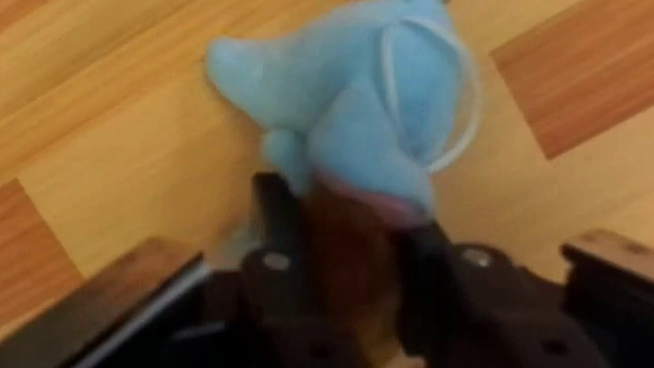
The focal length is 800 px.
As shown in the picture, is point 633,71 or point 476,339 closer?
point 476,339

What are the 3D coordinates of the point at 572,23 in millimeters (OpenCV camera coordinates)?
(52, -35, 179)

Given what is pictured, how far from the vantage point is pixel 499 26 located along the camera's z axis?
0.179 m

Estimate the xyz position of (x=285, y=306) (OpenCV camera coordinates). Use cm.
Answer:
(-0.6, 1.8, 12.1)

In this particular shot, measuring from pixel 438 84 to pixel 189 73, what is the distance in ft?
0.182

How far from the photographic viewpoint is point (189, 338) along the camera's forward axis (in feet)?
0.373

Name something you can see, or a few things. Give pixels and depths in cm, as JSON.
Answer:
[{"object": "plushy", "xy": [362, 86], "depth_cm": 15.7}]

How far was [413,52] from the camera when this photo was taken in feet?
0.519

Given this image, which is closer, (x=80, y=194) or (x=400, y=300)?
(x=400, y=300)

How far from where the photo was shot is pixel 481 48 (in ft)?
0.589

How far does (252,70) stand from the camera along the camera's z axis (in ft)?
0.558

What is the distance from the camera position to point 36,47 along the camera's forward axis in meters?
0.173

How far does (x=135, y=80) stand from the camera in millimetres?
177

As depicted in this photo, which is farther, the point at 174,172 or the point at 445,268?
the point at 174,172

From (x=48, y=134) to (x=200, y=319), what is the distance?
84 millimetres

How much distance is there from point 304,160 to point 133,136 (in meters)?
0.042

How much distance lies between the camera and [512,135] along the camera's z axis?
0.610ft

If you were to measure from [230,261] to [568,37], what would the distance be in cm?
9.0
